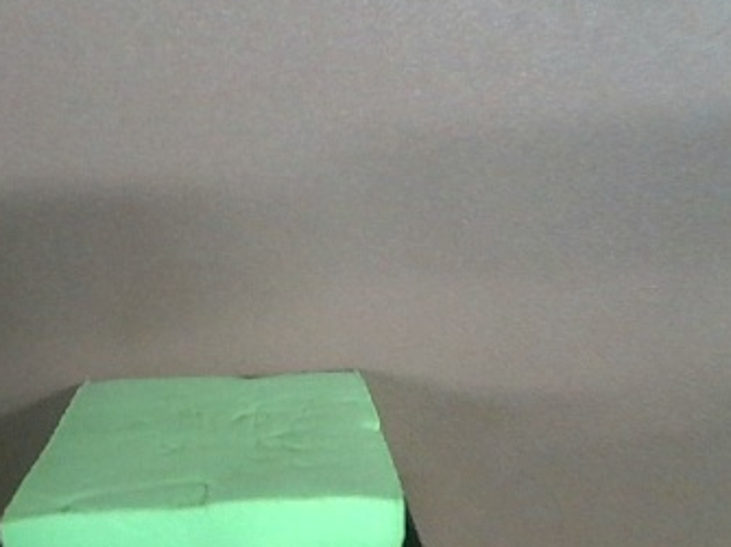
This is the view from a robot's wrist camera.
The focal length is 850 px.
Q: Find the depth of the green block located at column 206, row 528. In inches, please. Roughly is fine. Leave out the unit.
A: 5
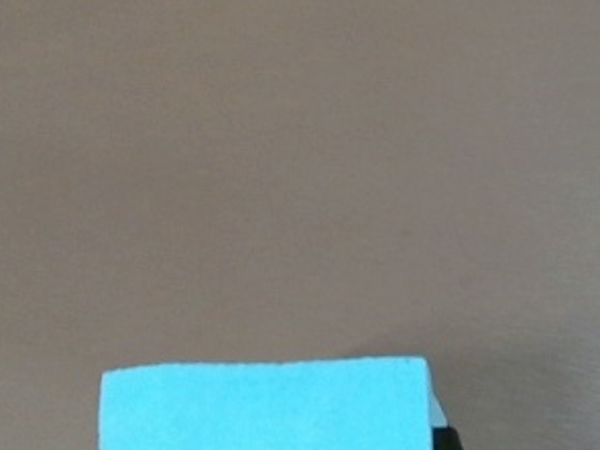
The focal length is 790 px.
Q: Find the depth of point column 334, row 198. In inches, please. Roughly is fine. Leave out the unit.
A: 8
